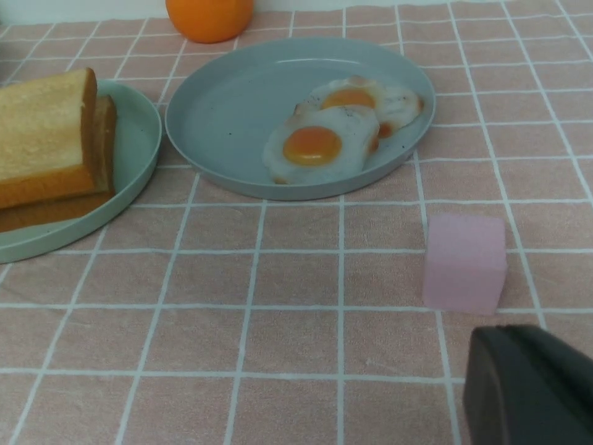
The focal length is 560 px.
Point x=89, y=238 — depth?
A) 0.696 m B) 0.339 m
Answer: B
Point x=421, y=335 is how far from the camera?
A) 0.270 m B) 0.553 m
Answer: A
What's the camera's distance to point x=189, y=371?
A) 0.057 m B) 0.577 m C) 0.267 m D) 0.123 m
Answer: C
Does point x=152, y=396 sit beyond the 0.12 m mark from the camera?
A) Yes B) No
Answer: A
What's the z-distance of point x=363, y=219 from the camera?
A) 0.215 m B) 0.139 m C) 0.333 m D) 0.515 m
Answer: C
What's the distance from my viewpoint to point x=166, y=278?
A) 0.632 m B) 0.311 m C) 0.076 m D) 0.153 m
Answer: B
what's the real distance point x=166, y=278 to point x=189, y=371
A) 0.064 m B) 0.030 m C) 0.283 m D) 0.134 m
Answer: A
